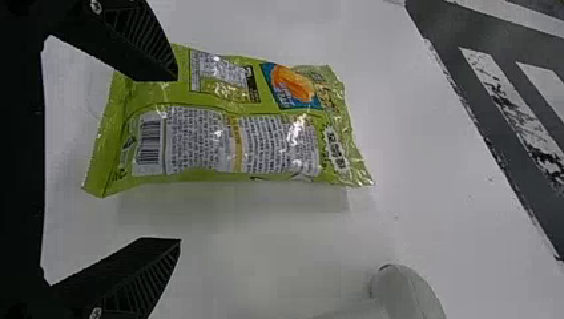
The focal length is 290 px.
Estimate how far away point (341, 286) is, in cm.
24.9
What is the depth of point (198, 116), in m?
0.230
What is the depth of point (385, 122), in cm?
38.3
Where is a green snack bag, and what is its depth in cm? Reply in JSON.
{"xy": [248, 122], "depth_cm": 24.7}
